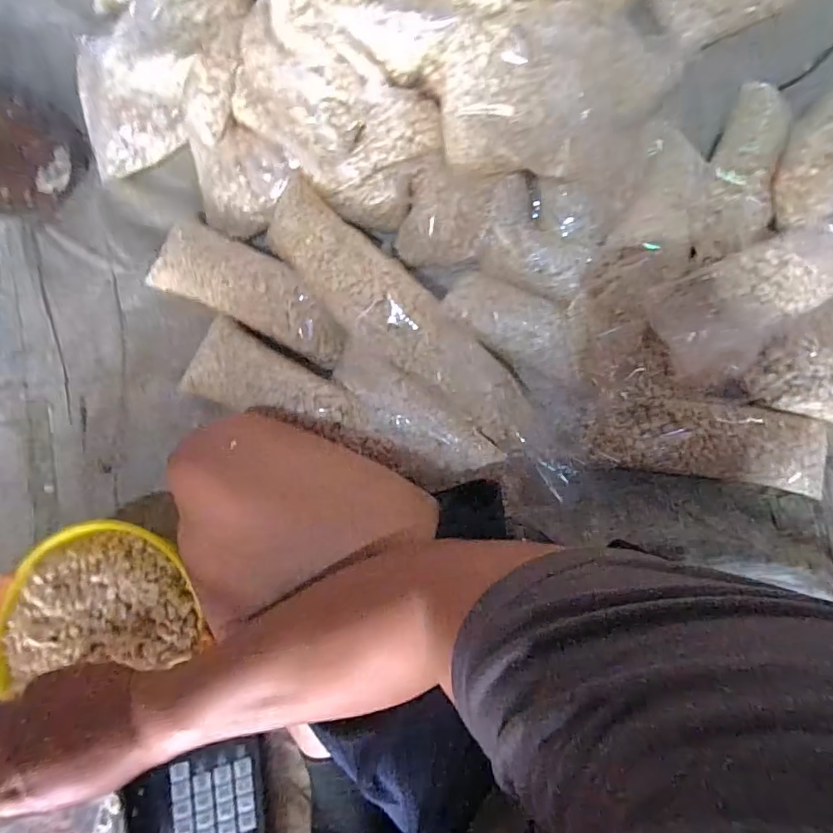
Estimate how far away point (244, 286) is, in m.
0.523
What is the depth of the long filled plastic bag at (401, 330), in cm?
51.9
